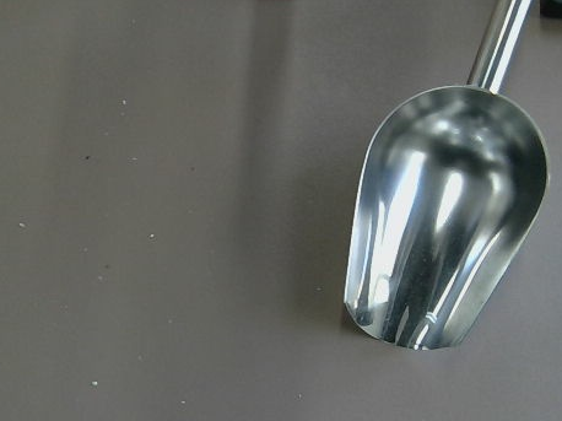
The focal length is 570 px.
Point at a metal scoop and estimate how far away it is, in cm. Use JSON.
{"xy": [447, 217], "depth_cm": 31.7}
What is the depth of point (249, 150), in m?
0.359
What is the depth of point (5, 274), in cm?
35.8
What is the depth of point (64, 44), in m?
0.381
